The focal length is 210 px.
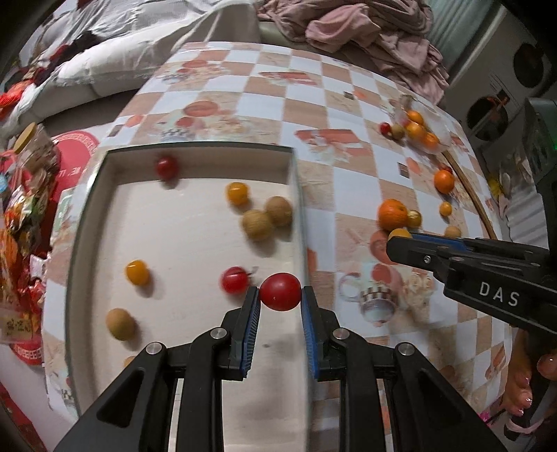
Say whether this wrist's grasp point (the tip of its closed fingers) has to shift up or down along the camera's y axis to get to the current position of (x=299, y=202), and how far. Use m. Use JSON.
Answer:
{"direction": "up", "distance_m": 0.064}

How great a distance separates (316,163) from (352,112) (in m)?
0.152

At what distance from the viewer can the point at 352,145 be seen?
0.867 ft

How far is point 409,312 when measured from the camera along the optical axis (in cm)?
19.7

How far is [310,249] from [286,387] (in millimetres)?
129

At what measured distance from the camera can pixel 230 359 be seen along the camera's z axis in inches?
2.73

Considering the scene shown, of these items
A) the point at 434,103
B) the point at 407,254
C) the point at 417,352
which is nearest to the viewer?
the point at 417,352

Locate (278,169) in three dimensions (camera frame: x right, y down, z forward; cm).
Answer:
(-0.2, -7.2, 22.2)

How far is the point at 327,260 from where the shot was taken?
0.661 ft

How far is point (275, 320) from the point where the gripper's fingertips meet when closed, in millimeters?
54

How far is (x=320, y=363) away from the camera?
0.226ft

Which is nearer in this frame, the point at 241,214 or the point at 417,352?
the point at 417,352

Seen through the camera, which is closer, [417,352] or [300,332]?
[417,352]

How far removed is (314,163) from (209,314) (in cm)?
19.6

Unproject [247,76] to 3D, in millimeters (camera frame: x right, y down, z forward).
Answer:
(-57, -276, 290)

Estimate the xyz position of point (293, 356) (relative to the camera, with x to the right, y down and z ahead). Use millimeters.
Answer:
(11, 101, 163)

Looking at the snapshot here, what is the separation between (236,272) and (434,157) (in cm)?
39.3

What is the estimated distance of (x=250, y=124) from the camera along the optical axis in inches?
9.68

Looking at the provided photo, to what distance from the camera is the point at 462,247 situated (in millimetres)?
112

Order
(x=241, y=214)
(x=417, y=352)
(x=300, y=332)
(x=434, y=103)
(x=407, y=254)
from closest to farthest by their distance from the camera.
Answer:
(x=417, y=352)
(x=407, y=254)
(x=300, y=332)
(x=241, y=214)
(x=434, y=103)

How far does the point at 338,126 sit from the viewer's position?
10.76 inches

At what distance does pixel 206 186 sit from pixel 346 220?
5.84 inches

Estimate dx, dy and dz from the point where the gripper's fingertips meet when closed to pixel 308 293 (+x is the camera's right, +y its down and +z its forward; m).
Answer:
(0.015, -0.005, -0.019)

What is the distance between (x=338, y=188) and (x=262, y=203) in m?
0.089

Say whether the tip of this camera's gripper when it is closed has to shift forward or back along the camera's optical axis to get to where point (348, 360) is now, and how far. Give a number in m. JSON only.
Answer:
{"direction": "back", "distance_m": 0.066}

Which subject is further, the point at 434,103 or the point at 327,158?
the point at 434,103

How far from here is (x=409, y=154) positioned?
0.944 ft
